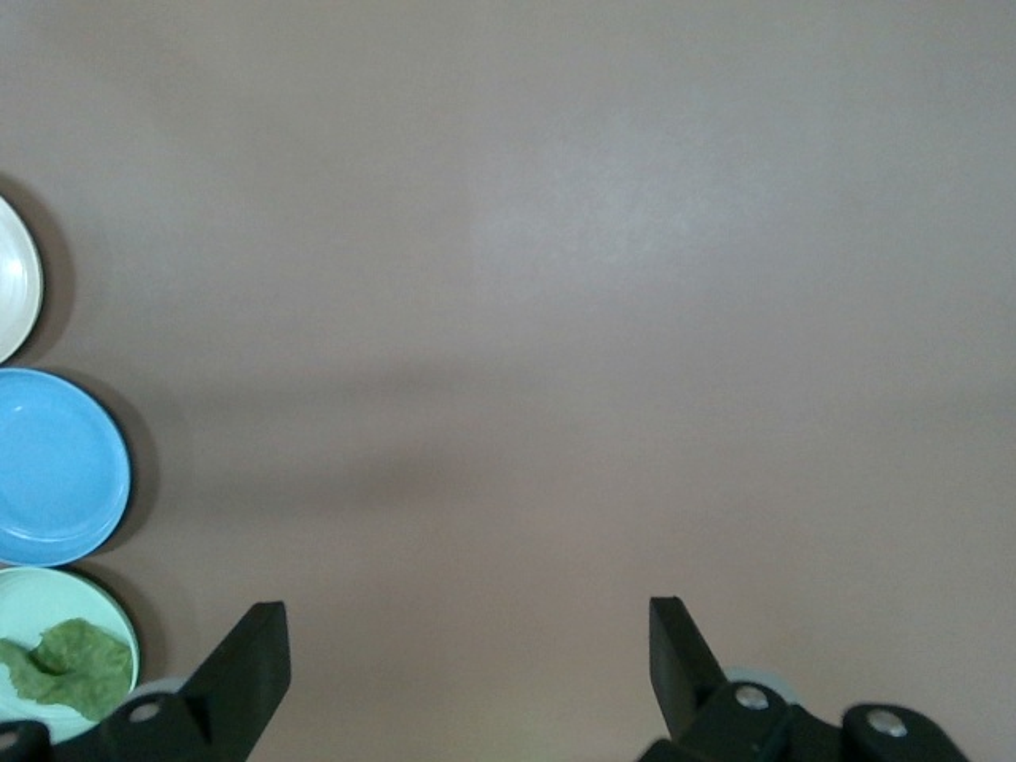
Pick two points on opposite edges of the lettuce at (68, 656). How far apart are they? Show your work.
Physical size ≈ 9.8 cm
Endpoints: (51, 706), (82, 617)
Size in pixels = √((82 − 51)² + (706 − 617)²) = 94 px
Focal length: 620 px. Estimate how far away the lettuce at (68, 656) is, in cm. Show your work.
Distance from the camera = focal length × physical size ÷ size in pixels = 620 × 9.8 ÷ 94 = 64.6 cm
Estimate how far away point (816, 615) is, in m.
0.64
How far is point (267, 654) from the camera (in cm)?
13.6
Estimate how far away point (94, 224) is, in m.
0.57
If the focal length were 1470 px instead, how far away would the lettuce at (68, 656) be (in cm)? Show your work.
Distance from the camera = focal length × physical size ÷ size in pixels = 1470 × 9.8 ÷ 94 = 153.3 cm
